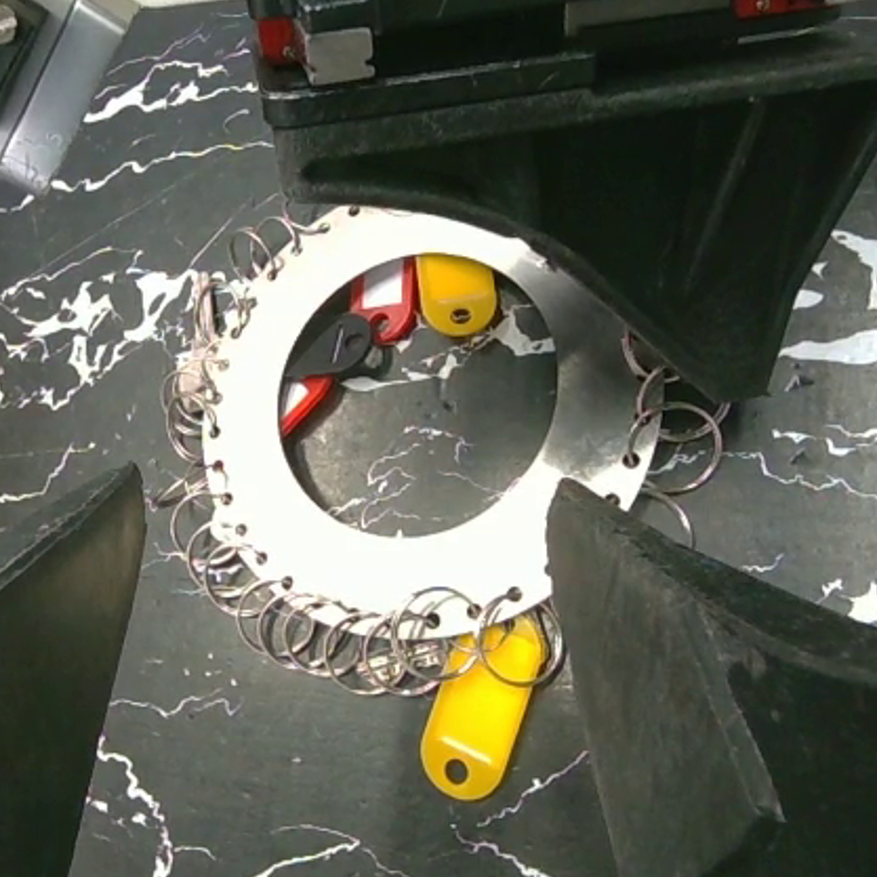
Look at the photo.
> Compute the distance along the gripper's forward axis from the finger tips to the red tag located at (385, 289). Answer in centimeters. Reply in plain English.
In the pointing direction, the distance still to close between the jaws and the red tag located at (385, 289) is 11.0 cm.
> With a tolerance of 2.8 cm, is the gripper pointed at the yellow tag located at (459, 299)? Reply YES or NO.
NO
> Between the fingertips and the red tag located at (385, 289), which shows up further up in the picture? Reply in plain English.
The red tag located at (385, 289) is further up in the picture.
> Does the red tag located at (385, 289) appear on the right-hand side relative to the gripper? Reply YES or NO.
YES
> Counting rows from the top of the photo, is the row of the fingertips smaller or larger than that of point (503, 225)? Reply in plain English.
The row number is larger for the fingertips.
